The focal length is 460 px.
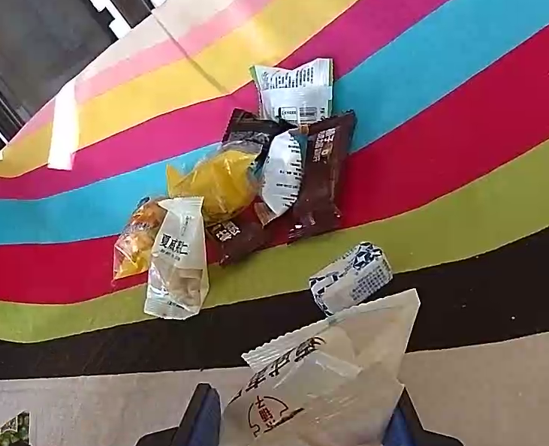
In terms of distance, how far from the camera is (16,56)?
254.3 centimetres

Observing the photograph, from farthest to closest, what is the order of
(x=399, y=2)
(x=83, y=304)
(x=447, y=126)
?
1. (x=83, y=304)
2. (x=399, y=2)
3. (x=447, y=126)

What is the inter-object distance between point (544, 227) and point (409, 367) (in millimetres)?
77

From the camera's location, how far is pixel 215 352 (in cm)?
22.5

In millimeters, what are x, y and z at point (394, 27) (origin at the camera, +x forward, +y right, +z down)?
(277, 76, -130)

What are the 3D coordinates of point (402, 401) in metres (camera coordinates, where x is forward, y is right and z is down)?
(0.103, 0.031, 0.043)

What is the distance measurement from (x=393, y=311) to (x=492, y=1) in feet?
0.683

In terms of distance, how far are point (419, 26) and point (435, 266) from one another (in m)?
0.164

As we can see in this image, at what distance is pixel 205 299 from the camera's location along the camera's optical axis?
27.2 cm

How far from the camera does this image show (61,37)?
2.625 metres

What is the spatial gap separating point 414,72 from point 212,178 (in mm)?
140

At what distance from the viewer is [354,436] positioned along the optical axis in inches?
4.04

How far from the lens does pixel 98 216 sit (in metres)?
0.439

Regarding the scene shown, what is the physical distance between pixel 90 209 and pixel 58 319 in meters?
0.117

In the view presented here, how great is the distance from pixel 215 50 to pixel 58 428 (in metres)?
0.307

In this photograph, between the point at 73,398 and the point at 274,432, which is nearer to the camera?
the point at 274,432

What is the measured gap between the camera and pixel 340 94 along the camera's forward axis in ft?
1.027

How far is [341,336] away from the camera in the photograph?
11.4cm

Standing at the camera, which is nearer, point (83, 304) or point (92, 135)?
point (83, 304)

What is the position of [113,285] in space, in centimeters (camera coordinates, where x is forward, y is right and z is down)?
(37.4, -13.7, 5.1)

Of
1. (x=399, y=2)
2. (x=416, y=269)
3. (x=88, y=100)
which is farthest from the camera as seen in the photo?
(x=88, y=100)

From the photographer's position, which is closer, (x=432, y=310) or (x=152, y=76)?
(x=432, y=310)

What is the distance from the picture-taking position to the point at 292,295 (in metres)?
0.227
